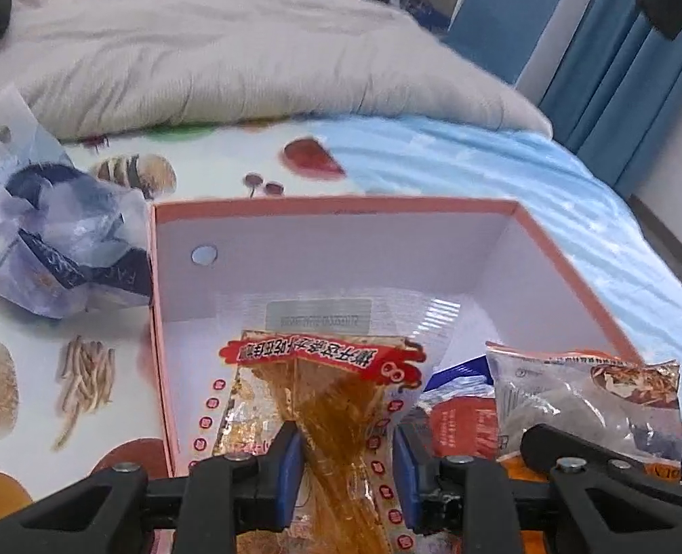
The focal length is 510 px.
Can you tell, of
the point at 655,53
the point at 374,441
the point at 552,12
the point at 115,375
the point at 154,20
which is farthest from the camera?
the point at 655,53

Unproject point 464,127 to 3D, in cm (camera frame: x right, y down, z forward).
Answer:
(19.1, -23.6, 75.4)

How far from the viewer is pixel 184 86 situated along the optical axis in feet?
1.879

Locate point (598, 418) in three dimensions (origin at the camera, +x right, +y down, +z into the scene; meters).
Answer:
(0.097, 0.051, 0.168)

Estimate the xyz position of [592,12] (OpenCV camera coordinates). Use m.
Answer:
(1.090, -1.193, 1.826)

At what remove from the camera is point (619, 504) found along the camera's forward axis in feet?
0.253

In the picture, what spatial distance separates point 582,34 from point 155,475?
235.0 centimetres

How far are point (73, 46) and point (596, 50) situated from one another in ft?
6.972

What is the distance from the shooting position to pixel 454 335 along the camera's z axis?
17.59 inches

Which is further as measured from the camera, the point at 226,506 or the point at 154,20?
the point at 154,20

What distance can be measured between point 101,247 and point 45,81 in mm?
306

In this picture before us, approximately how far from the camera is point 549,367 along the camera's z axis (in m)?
0.186

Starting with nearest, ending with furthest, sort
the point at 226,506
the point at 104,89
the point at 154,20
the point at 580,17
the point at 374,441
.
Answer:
the point at 226,506
the point at 374,441
the point at 104,89
the point at 154,20
the point at 580,17

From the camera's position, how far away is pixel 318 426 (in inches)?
5.57

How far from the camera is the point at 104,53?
1.779ft

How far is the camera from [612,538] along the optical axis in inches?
2.44

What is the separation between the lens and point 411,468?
0.361ft

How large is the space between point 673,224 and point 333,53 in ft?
6.274

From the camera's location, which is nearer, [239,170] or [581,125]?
[239,170]

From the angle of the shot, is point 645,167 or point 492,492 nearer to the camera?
point 492,492

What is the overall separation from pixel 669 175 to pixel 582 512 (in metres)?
2.338

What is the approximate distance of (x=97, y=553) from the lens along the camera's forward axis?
59mm

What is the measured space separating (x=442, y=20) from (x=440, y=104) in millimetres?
1181
